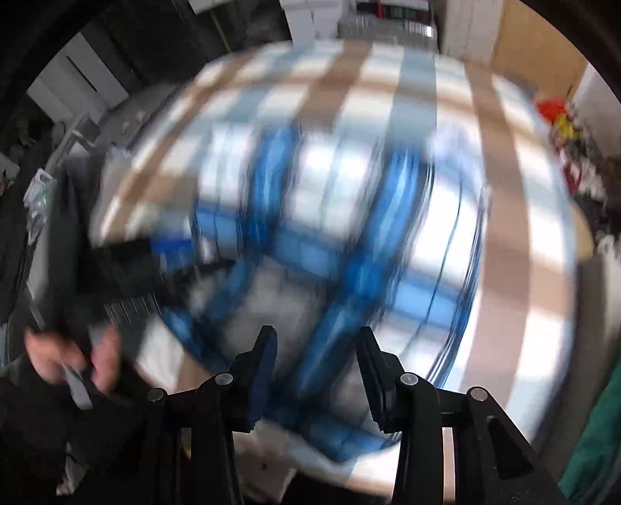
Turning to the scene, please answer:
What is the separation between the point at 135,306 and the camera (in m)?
0.13

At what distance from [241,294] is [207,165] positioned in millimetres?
180

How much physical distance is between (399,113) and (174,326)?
35.4 cm

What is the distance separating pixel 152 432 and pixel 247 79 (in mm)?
492

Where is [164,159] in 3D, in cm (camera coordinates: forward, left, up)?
(30.5, 22.7, 14.9)

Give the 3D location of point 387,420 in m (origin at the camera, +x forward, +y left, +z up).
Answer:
(0.060, -0.024, -0.053)

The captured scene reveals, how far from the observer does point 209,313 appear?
0.20 metres

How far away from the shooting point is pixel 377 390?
0.240ft

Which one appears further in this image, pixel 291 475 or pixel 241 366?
pixel 291 475

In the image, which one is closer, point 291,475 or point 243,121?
point 291,475

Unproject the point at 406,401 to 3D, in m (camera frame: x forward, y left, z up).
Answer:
(0.065, -0.032, -0.049)

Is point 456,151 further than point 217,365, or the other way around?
point 456,151

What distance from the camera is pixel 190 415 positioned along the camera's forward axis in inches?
2.29

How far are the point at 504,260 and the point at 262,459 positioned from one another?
0.28 meters

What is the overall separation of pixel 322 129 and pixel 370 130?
0.06 m

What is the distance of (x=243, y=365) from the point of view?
8.4cm

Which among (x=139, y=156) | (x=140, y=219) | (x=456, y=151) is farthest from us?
(x=139, y=156)

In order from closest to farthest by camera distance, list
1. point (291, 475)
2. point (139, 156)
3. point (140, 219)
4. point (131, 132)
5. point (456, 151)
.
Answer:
1. point (291, 475)
2. point (456, 151)
3. point (140, 219)
4. point (139, 156)
5. point (131, 132)

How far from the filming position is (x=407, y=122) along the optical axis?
0.818 feet

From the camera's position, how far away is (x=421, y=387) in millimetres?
66

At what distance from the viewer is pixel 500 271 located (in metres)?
0.17

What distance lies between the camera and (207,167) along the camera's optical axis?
27.1 cm

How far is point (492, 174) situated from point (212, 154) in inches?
13.50
